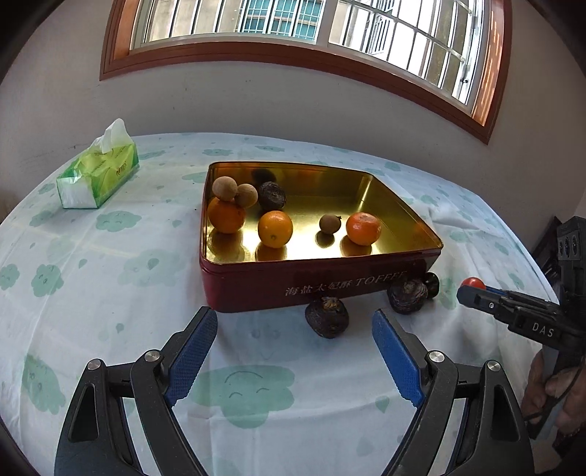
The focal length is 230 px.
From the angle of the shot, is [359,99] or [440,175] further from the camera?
[440,175]

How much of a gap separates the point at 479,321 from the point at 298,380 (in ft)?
0.748

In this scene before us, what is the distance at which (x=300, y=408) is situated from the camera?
0.119 meters

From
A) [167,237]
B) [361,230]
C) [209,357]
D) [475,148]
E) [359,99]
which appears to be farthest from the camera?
[475,148]

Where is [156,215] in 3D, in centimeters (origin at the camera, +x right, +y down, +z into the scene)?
(-16.9, -4.0, 23.6)

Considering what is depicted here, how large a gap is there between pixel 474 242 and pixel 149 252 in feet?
1.738

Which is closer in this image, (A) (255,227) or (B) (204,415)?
(B) (204,415)

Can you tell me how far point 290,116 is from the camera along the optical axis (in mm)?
608

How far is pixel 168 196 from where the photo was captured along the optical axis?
0.888 ft

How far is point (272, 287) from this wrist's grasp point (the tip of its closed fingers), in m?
0.031

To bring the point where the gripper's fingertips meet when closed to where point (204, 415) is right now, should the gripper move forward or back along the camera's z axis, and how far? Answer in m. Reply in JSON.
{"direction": "back", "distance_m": 0.028}

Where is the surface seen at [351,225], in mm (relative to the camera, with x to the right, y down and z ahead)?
(64, -26, 249)

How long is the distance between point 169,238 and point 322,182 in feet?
0.722

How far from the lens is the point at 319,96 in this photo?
569 millimetres

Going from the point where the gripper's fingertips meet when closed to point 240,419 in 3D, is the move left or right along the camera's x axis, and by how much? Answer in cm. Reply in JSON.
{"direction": "left", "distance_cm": 3.3}

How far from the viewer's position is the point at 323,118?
0.615 metres

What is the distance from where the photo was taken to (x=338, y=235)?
269mm

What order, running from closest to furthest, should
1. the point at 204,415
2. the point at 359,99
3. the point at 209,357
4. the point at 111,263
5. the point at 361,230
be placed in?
the point at 204,415, the point at 209,357, the point at 111,263, the point at 361,230, the point at 359,99

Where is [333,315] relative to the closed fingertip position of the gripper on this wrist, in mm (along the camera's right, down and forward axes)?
(28, 14, 27)

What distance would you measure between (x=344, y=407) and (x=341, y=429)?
16 mm

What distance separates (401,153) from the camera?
2.288 feet

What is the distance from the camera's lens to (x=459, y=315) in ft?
0.652

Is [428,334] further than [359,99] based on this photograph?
No

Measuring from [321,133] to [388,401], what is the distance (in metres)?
0.706

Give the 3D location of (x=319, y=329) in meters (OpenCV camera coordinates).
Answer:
(0.018, 0.058, 0.155)

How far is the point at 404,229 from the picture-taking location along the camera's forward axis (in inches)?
10.55

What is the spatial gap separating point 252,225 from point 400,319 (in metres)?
0.182
